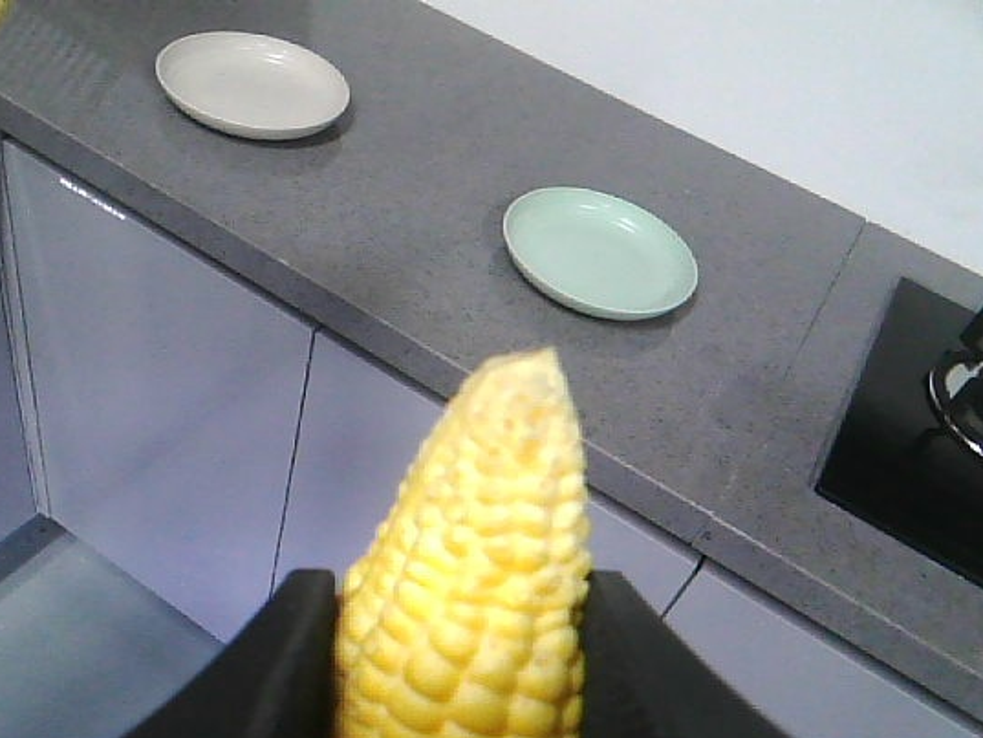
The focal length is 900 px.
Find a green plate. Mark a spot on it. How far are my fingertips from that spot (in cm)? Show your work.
Where the fingertips would meet: pixel (462, 634), depth ≈ 12.0 cm
Green plate: pixel (599, 255), depth ≈ 90.6 cm
Forward = object depth - fingertip depth = 90.6 - 12.0 = 78.6 cm
Right of the fingertips ≈ 13.8 cm
Down from the fingertips ≈ -18.4 cm
Total distance = √(forward² + right² + down²) = √(78.6² + 13.8² + (-18.4)²) = 81.9 cm
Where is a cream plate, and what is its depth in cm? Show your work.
Pixel: (259, 86)
Edge pixels: (156, 72), (348, 99)
Apparent size = √((348 - 156)² + (99 - 72)²) = 194 px
Physical size ≈ 19.4 cm
Depth = focal length × physical size / apparent size = 900 × 19.4 / 194 = 90.0 cm
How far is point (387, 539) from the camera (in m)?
0.12
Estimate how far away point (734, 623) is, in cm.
75.8
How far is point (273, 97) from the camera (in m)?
0.96
